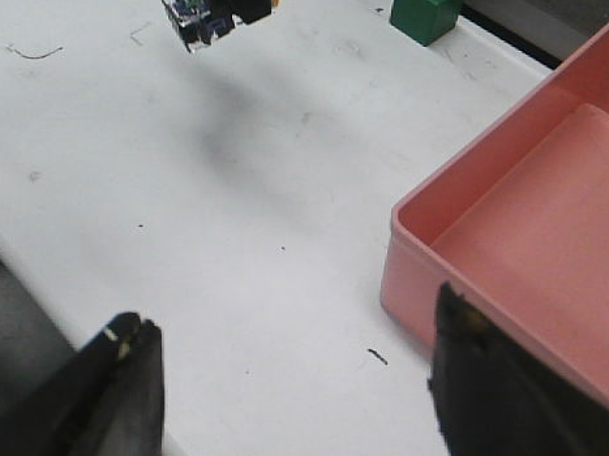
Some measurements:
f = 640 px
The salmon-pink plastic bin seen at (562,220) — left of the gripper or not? No.
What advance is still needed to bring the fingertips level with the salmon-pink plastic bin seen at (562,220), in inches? Approx. 14.3 in.
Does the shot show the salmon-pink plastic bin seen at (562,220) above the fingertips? Yes.
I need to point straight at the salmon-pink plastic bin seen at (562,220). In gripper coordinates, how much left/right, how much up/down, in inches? Right by 8.4 in; down by 5.3 in.
